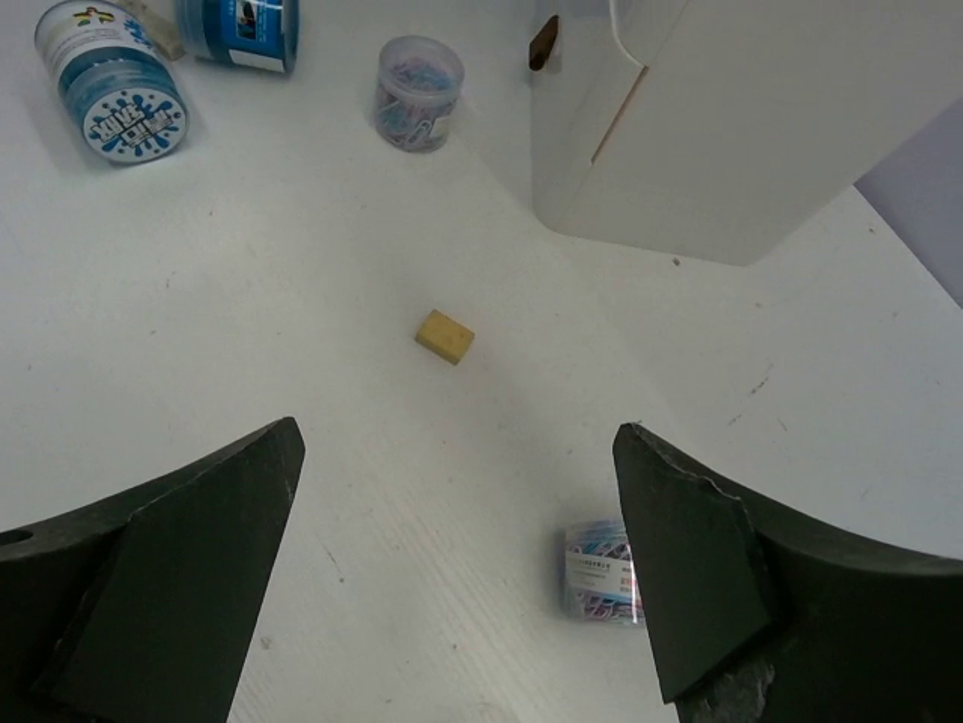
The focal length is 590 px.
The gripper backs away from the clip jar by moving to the left.
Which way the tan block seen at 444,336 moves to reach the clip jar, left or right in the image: right.
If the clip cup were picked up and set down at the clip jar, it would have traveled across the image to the right.
